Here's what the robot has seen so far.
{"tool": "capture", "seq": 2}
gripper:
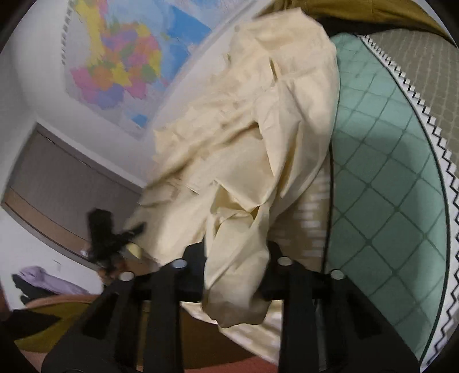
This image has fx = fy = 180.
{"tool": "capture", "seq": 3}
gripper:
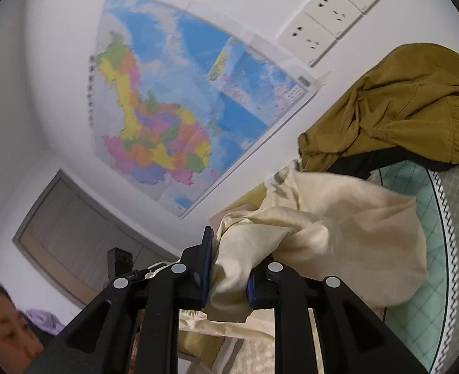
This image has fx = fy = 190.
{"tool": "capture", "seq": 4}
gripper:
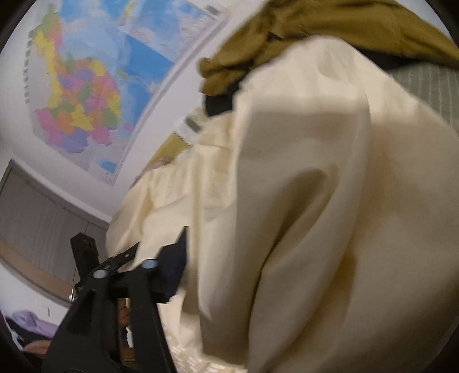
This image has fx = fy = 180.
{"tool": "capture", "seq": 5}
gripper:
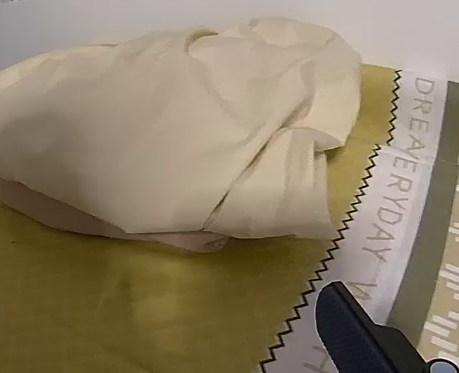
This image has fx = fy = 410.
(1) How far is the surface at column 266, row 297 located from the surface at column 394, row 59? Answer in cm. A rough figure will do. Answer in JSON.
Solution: {"answer_cm": 24}
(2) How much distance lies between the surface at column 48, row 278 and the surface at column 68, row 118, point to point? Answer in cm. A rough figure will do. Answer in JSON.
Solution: {"answer_cm": 11}
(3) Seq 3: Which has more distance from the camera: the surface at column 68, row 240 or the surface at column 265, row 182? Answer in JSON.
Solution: {"answer": "surface at column 68, row 240"}
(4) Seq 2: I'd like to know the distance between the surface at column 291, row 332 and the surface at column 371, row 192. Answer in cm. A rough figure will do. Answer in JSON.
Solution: {"answer_cm": 10}
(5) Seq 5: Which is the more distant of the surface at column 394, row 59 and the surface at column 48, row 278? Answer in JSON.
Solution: {"answer": "surface at column 394, row 59"}
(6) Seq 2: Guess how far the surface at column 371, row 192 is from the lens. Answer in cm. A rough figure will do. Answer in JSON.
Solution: {"answer_cm": 9}
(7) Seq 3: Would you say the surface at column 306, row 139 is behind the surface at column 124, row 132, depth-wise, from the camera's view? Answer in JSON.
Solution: {"answer": false}
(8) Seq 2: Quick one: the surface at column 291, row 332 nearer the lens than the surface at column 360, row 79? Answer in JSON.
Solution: {"answer": true}
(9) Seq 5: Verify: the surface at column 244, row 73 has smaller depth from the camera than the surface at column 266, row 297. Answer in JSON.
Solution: {"answer": false}
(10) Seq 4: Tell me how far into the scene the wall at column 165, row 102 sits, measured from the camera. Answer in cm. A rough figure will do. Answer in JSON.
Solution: {"answer_cm": 39}
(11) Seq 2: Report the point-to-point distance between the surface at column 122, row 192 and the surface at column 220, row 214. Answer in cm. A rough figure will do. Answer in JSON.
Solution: {"answer_cm": 161}
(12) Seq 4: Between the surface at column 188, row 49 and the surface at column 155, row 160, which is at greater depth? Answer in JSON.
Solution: {"answer": "surface at column 155, row 160"}
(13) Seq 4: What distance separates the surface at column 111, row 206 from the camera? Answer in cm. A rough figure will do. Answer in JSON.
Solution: {"answer_cm": 105}
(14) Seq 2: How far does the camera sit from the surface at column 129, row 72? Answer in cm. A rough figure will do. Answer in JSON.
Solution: {"answer_cm": 47}
